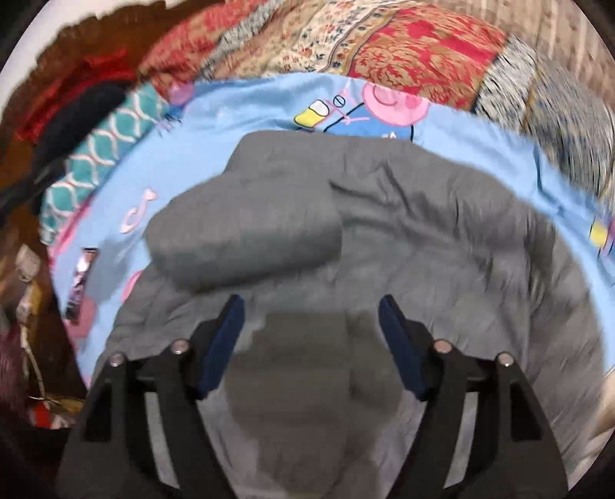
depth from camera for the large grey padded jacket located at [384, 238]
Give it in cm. 22 cm
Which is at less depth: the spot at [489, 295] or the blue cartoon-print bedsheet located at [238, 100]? the spot at [489, 295]
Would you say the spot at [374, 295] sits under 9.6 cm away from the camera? no
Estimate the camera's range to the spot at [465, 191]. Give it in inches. 9 in
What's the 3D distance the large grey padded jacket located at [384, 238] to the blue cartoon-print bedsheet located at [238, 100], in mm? 470 mm
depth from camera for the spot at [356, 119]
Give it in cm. 36 cm
